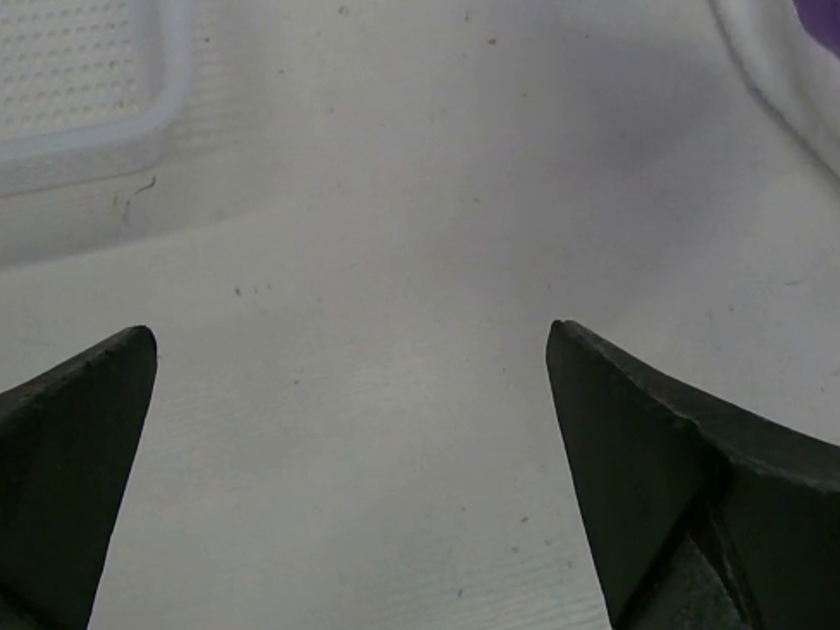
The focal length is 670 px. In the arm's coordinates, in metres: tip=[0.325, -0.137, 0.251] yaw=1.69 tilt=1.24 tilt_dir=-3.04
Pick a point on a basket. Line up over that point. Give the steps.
Basket: at (9, 9)
Spot straight below the gripper: (345, 437)
Gap right in the image ≈ -0.238 m
Gap up in the image ≈ 0.278 m
Image right, in the arm's axes = (cos(yaw), sin(yaw)) = (cos(1.69), sin(1.69)) = (-0.119, 0.993)
Image up, in the arm's axes = (-sin(yaw), cos(yaw)) = (-0.993, -0.119)
Move = gap right × image right + gap up × image up = -0.238 × (-0.119, 0.993) + 0.278 × (-0.993, -0.119) = (-0.248, -0.269) m
Goal = tip + move = (0.325, -0.137) + (-0.248, -0.269) = (0.077, -0.406) m
Distance to move = √((-0.248)² + (-0.269)²) = 0.366 m
Lined up to begin with (within 0.02 m)? 0.366 ≥ 0.02, so no
